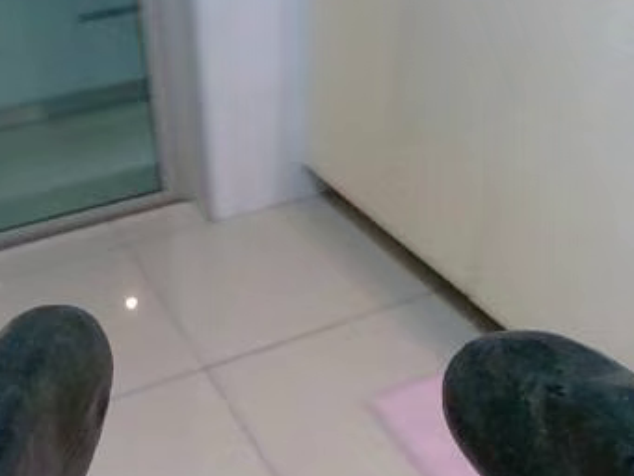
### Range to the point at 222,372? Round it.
Looks like 1.16 meters.

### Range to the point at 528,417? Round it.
Looks like 0.09 meters.

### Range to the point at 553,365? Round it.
Looks like 0.09 meters.

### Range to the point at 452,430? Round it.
Looks like 0.11 meters.

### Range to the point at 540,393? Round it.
Looks like 0.08 meters.

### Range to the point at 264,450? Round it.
Looks like 1.03 meters.

